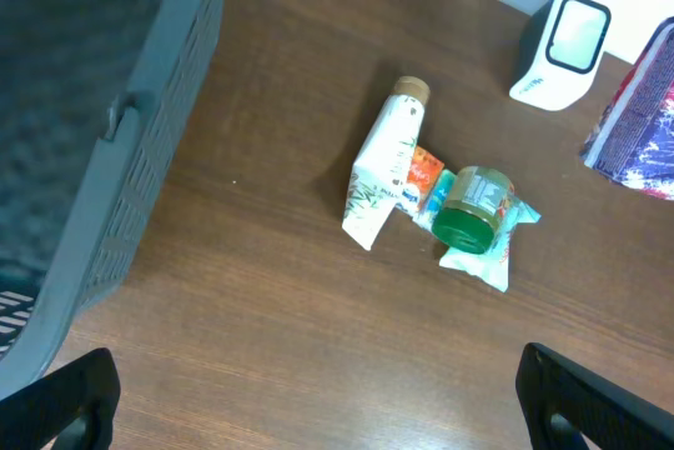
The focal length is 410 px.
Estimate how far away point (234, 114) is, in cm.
48.1
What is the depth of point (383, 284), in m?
0.493
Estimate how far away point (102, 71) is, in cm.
43.1
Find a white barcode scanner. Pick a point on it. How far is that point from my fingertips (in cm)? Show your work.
Where the fingertips would meet: at (317, 369), depth ≈ 9.5 cm
White barcode scanner: at (564, 31), depth ≈ 50.7 cm
Ahead = object depth - fingertip depth = 50.7 - 9.5 = 41.2 cm
Right of the fingertips ≈ 30.9 cm
Down from the fingertips ≈ -27.8 cm
Distance = sqrt(ahead^2 + right^2 + down^2) = sqrt(41.2^2 + 30.9^2 + (-27.8)^2) = 58.5 cm
